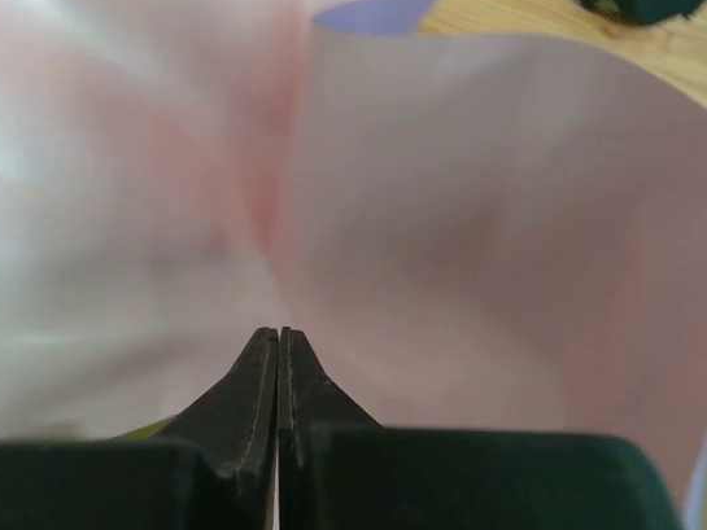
Give me the direct distance from the spot at pixel (286,134) to the spot at pixel (363,22). (Unit: centimetres) Just the number.
6.2
Could you estimate how far the spot at pixel (104,66) is from the camera, in centimetres? Just the number.
15.9
Of the spot at pixel (183,254) and the spot at pixel (286,134), which is a longer way from the camera?
spot at pixel (286,134)
